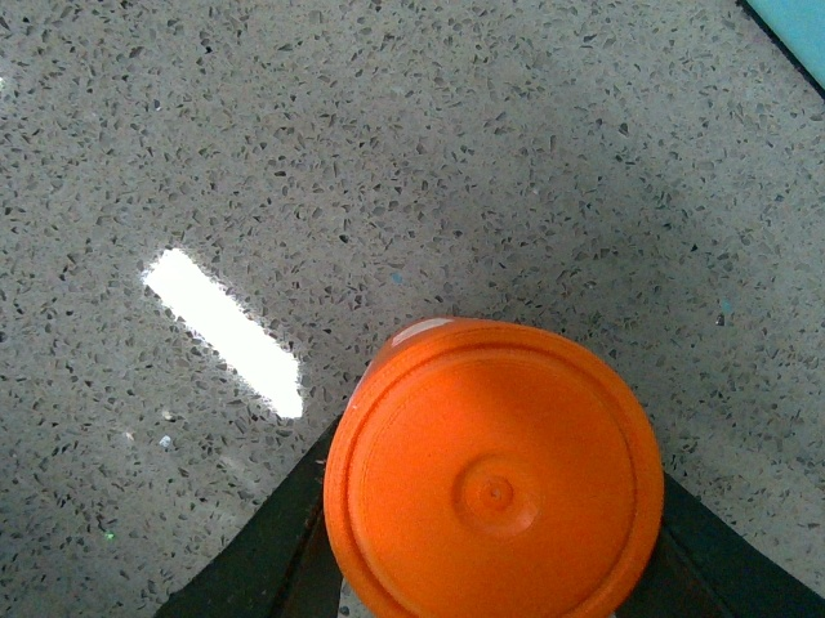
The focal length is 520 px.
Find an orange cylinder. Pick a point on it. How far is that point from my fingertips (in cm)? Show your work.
Where the fingertips would meet: pixel (453, 430), depth: about 10.0 cm
Orange cylinder: pixel (494, 483), depth: about 6.8 cm
Ahead = object depth - fingertip depth = 6.8 - 10.0 = -3.2 cm
Right of the fingertips: about 0.3 cm
Down from the fingertips: about 0.0 cm
Total distance = sqrt(ahead^2 + right^2 + down^2) = sqrt((-3.2)^2 + 0.3^2 + 0.0^2) = 3.2 cm
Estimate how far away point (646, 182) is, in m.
0.145
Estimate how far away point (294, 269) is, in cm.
14.0
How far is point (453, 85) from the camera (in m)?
0.142
